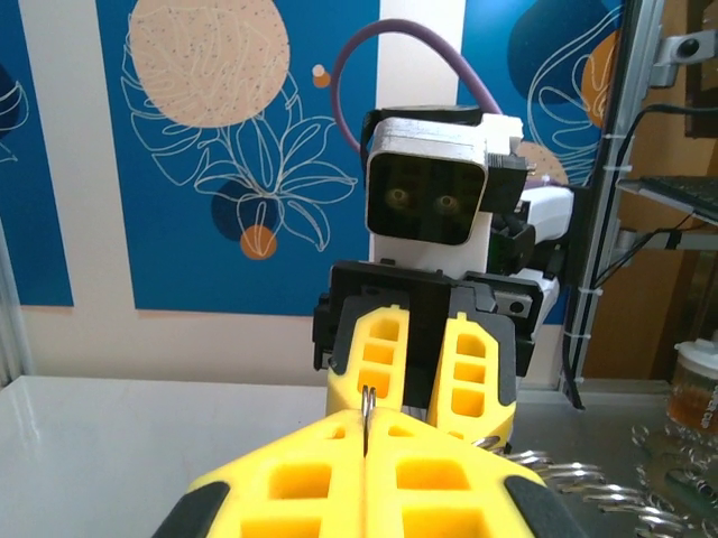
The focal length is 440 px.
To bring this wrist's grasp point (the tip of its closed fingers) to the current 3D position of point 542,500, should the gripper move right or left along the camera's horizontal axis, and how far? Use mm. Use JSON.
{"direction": "right", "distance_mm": 23}

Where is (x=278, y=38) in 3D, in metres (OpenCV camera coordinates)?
(-0.120, -0.340, 0.648)

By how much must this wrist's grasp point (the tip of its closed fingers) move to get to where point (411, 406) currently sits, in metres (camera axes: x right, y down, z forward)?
(0.022, 0.030, 0.113)

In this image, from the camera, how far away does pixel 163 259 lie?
76.1cm

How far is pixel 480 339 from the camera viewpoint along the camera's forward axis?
0.164 metres

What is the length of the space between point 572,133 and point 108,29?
724mm

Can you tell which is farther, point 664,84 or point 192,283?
point 192,283

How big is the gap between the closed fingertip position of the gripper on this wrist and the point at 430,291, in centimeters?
10.1

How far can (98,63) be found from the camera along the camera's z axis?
664 millimetres

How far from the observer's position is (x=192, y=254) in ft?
2.485

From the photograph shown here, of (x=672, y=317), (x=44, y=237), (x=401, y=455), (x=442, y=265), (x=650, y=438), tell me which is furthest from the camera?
(x=672, y=317)

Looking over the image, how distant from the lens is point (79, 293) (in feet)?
2.572

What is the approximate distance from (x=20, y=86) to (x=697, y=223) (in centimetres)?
110.0

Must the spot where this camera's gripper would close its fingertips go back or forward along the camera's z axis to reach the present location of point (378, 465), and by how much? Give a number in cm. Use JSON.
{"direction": "back", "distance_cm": 2.6}

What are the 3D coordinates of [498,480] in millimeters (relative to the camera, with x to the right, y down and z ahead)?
(20, 31, 63)

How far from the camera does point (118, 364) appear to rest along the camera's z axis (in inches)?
32.55

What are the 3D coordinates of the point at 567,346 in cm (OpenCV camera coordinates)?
(36.8, 14.0, 77.9)

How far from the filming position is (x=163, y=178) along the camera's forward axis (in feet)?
2.356

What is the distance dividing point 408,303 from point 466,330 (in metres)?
0.027

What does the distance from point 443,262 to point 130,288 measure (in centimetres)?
72.4

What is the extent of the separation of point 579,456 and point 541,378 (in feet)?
0.618

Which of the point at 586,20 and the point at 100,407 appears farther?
the point at 100,407

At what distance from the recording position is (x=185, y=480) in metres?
0.582

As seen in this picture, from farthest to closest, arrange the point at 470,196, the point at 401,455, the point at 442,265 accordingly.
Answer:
1. the point at 442,265
2. the point at 470,196
3. the point at 401,455

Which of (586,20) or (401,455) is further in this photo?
(586,20)

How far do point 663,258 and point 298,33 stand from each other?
88.2 centimetres

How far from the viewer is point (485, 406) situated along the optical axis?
14.3 centimetres
